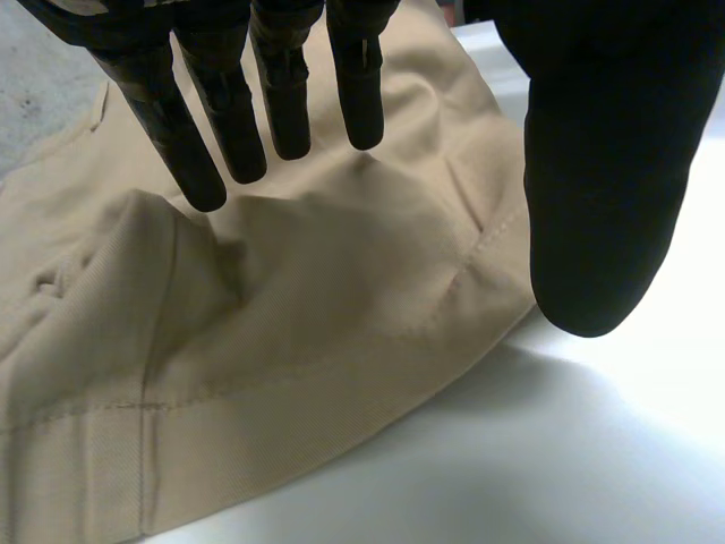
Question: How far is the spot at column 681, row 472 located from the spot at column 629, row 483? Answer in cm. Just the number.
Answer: 1.9

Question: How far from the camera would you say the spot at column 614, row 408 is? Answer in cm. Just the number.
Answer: 18.2

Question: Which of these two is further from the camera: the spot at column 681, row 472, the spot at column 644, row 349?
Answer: spot at column 644, row 349

